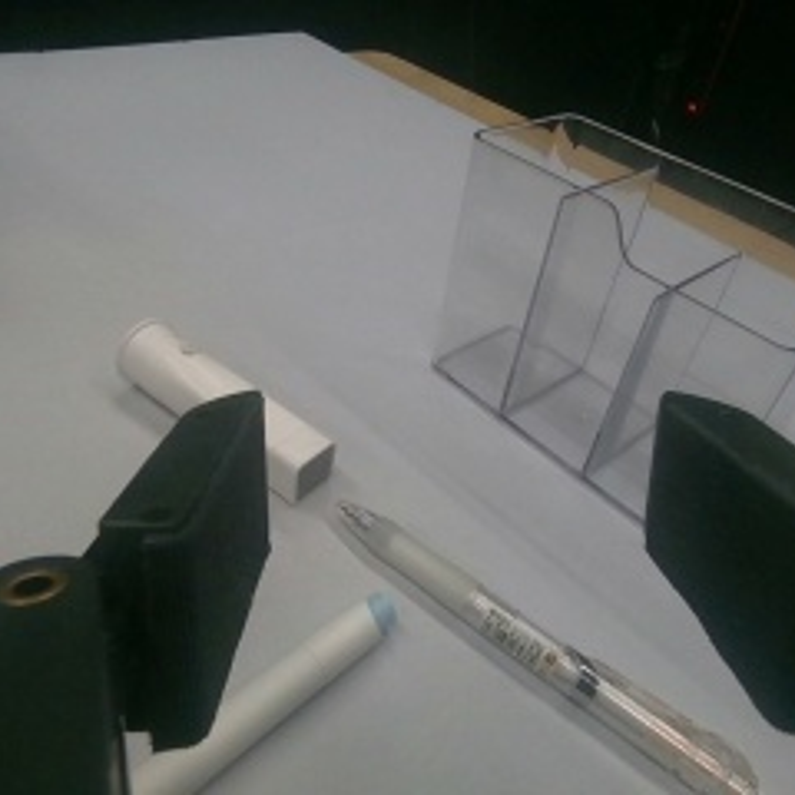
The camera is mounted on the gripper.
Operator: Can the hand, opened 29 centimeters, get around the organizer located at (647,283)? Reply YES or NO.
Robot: YES
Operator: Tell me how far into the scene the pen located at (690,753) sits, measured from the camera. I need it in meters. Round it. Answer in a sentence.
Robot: The distance between the lens and the pen located at (690,753) is 0.19 meters.
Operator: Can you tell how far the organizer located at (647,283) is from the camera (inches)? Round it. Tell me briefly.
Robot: The depth of the organizer located at (647,283) is 8 inches.
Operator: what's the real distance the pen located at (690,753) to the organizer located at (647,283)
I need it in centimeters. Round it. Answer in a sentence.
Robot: As the crow flies, the pen located at (690,753) to the organizer located at (647,283) is 13 centimeters.
